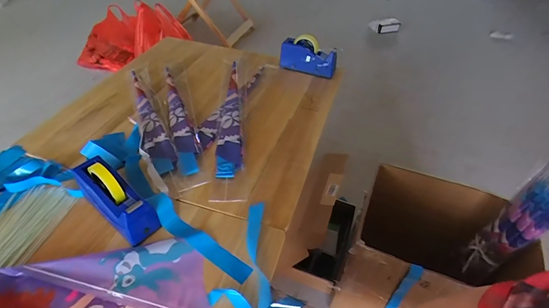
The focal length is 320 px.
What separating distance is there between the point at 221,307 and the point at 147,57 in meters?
1.002

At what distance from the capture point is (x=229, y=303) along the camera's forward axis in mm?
580

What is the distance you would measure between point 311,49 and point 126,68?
2.231ft

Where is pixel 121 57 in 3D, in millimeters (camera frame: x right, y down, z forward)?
(-1118, -705, 2341)

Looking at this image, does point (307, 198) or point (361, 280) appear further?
point (307, 198)

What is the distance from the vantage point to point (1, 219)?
2.311 feet

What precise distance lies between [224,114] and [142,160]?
0.273 m

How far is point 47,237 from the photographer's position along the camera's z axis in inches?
27.58

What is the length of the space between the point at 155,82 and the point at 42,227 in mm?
567

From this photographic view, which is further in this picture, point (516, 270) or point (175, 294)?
point (516, 270)

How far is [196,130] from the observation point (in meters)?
0.945

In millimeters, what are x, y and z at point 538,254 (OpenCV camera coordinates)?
(661, 253, 802)

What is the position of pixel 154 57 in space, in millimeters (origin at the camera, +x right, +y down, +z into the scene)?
(-467, -379, 1247)

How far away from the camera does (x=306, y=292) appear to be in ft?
3.839

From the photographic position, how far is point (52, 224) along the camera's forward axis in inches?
28.29

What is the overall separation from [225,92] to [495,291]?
2.900ft

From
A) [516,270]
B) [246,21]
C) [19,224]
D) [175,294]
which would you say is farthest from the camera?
[246,21]

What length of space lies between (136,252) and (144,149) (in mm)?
315

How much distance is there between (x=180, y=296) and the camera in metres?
0.595

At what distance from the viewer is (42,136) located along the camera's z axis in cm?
89.4

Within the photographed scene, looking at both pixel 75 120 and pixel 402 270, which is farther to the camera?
pixel 75 120

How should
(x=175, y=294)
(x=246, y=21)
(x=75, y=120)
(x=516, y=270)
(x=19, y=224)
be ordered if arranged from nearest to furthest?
(x=175, y=294)
(x=19, y=224)
(x=516, y=270)
(x=75, y=120)
(x=246, y=21)

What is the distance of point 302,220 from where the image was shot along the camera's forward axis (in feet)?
3.364
